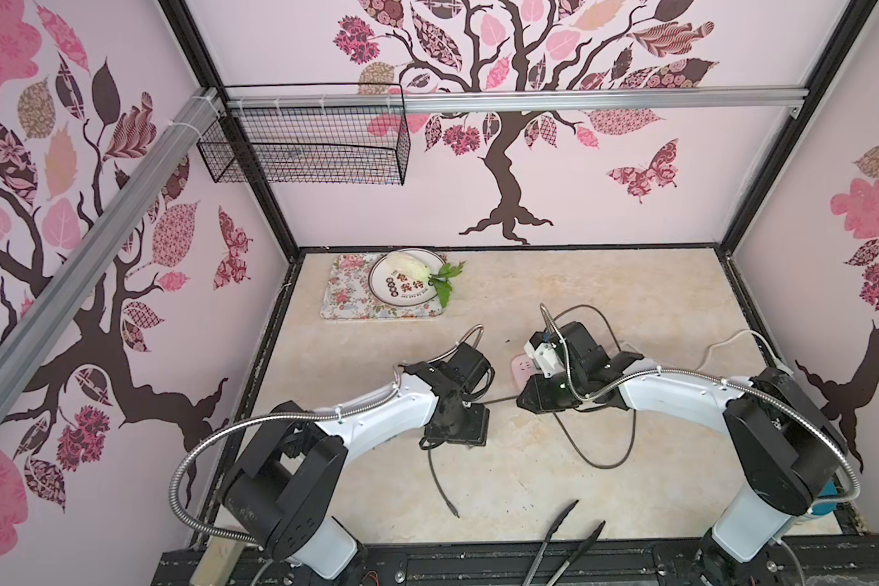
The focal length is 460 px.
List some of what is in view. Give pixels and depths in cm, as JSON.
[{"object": "white flower with leaves", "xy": [413, 263], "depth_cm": 112.6}, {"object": "black wire basket", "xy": [306, 127], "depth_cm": 94.9}, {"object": "floral placemat", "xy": [347, 294], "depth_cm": 113.3}, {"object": "white patterned plate", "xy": [401, 277], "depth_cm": 115.8}]
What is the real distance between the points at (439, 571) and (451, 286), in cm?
60.9
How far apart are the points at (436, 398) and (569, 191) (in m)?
0.733
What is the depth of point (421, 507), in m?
0.825
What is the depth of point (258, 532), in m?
0.438
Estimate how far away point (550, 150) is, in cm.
107.0
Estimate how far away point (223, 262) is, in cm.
97.3
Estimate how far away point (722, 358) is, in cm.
101.8
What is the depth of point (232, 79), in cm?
91.2
